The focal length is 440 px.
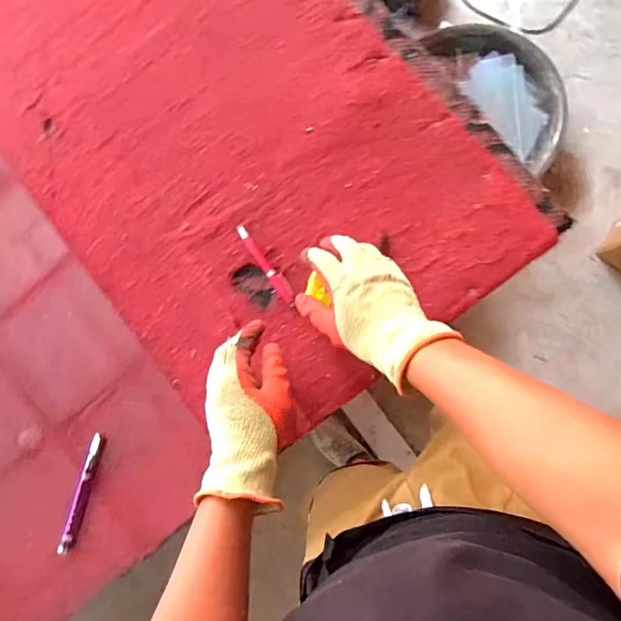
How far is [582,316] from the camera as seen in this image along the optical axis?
1.387 m

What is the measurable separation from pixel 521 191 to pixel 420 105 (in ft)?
0.608

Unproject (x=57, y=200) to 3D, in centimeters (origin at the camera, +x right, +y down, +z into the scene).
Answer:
(-38.4, -16.7, 66.2)

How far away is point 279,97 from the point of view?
0.642m

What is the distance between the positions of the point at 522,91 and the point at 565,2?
0.471 metres

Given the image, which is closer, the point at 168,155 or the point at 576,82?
the point at 168,155

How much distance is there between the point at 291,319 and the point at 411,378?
0.231 metres

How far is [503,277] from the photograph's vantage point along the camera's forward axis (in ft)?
1.976

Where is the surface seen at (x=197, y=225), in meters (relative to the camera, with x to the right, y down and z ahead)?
(-0.168, -0.125, 0.645)

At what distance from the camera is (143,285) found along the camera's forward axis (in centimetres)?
64.0

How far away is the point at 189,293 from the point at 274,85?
331 mm

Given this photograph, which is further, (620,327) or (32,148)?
(620,327)

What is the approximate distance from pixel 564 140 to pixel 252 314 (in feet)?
4.228

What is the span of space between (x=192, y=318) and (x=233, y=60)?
15.40 inches

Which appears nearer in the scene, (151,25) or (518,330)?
(151,25)

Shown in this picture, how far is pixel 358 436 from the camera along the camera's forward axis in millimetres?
1361

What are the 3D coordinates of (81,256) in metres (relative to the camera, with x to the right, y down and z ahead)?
(-0.346, -0.082, 0.657)

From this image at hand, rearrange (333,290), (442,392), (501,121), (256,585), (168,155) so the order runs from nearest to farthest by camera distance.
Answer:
(442,392) < (333,290) < (168,155) < (256,585) < (501,121)

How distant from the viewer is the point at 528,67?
1.320 meters

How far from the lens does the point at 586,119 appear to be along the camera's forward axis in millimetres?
1453

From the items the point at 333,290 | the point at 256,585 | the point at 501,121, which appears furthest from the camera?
the point at 501,121

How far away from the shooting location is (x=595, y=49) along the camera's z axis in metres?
1.390

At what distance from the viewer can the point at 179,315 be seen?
63.3cm
